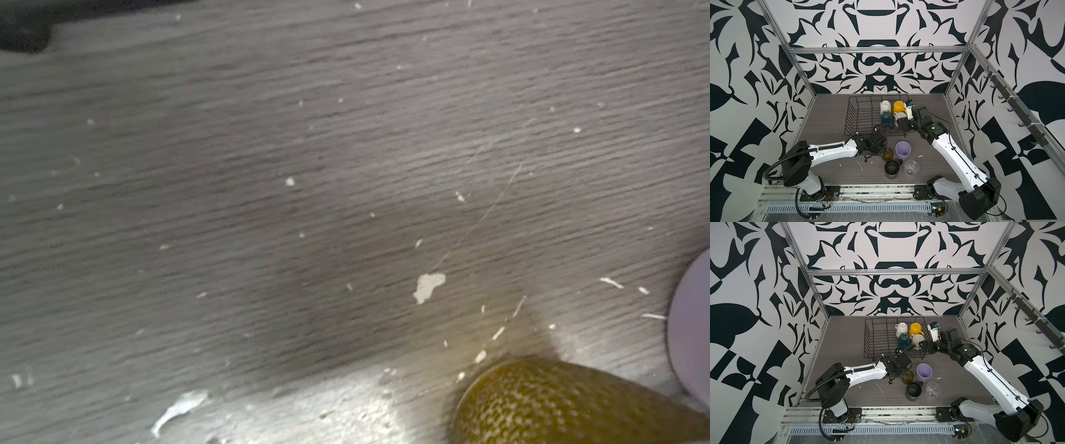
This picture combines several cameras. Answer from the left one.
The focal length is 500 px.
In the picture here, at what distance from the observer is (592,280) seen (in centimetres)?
15.6

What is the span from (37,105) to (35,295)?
0.044 meters

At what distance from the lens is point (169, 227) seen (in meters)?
0.146

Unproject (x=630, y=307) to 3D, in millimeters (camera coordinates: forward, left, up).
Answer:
(158, -96, -28)

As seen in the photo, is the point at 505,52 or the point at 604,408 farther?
the point at 505,52

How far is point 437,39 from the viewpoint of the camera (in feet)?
0.476

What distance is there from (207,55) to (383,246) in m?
0.067

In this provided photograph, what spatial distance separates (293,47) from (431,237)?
0.063 meters

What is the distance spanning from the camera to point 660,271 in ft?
0.518

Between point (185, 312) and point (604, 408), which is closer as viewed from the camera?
point (604, 408)

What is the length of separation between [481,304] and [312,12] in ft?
0.308

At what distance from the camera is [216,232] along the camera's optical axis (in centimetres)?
14.7

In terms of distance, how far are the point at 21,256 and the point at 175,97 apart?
5.2cm

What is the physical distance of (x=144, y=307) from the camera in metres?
0.147

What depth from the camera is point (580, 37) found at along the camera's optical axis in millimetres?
148

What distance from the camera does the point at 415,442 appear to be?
0.513 ft

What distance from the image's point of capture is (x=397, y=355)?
0.503 ft

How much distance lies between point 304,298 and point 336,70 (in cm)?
6.1

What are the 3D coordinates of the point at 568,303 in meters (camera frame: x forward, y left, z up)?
(0.156, -0.072, -0.026)

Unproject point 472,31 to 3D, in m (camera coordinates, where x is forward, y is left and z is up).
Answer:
(0.146, -0.036, 0.053)

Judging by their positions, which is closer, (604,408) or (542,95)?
(604,408)
